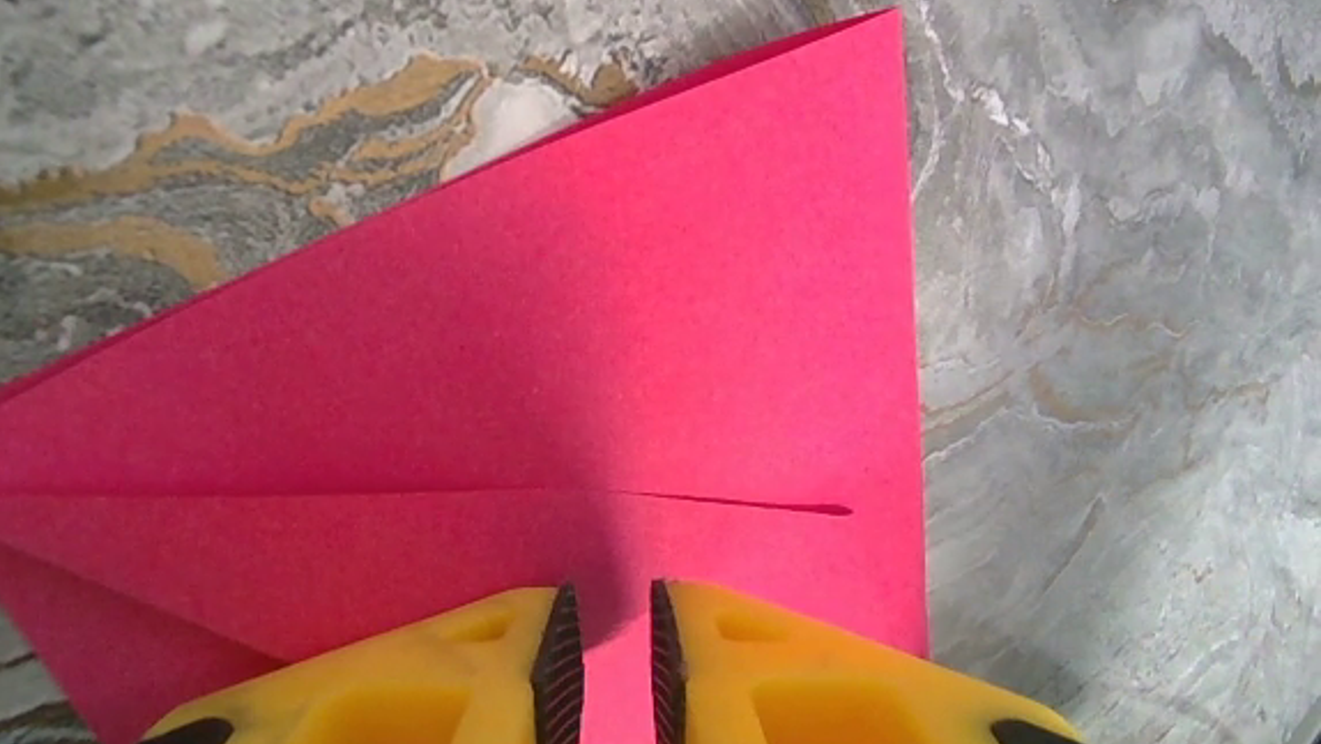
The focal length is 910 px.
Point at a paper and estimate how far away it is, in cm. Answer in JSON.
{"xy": [613, 365], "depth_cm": 8.5}
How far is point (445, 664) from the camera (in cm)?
7.1
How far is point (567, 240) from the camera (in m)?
0.08
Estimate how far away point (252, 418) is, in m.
0.07
